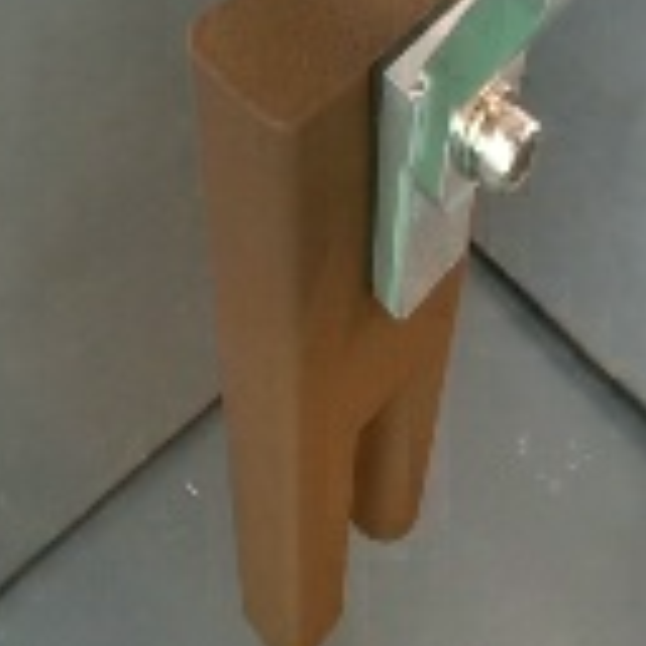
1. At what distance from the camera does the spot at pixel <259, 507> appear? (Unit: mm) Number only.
187
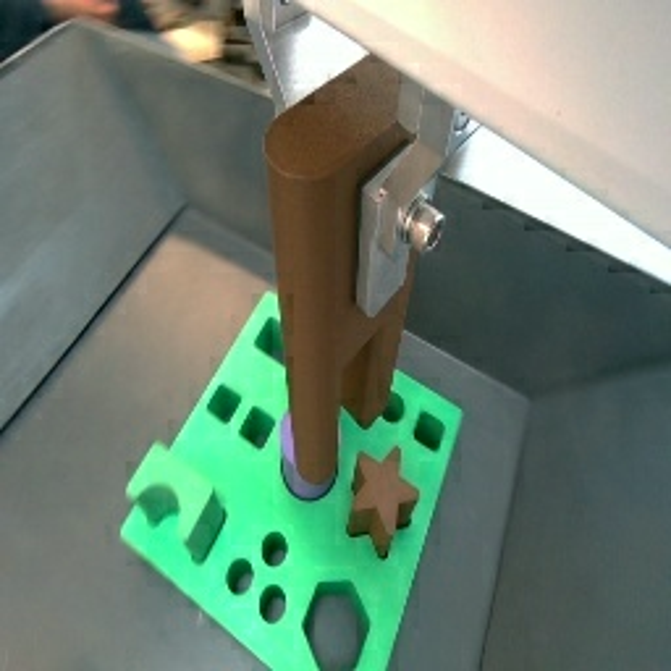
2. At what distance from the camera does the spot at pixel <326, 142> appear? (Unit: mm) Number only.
111
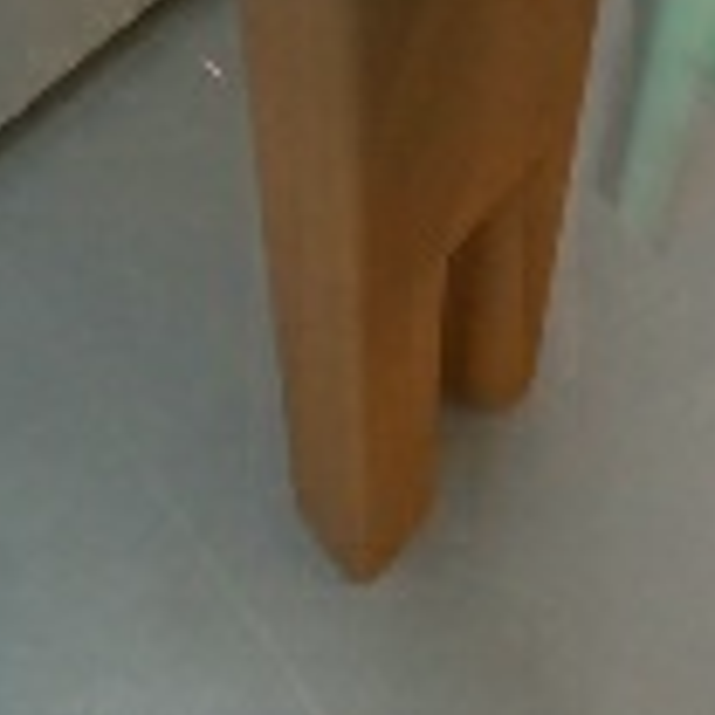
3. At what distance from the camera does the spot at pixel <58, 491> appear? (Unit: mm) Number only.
240
